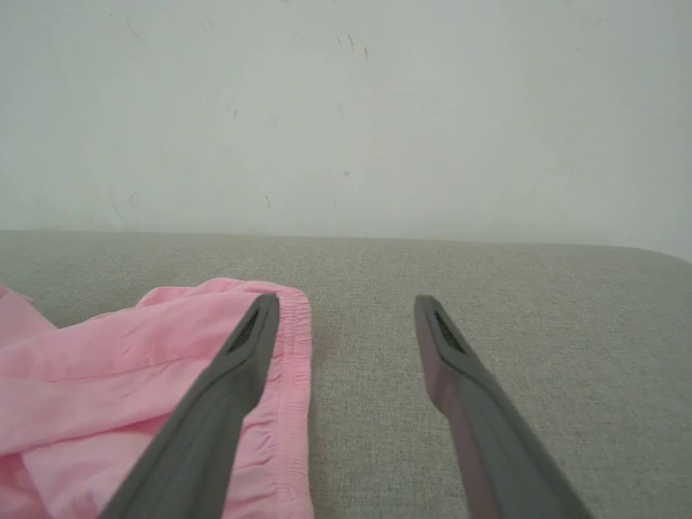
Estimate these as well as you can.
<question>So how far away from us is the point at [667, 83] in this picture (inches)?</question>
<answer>Approx. 16.5in.</answer>
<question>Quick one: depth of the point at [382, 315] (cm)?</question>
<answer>Approx. 28.7cm.</answer>
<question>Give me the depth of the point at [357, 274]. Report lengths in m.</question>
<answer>Approx. 0.342m.</answer>
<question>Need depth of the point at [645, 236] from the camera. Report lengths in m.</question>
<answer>Approx. 0.524m.</answer>
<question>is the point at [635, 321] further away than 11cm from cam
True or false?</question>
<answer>True.</answer>
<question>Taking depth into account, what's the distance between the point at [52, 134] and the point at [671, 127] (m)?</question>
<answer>Approx. 0.881m.</answer>
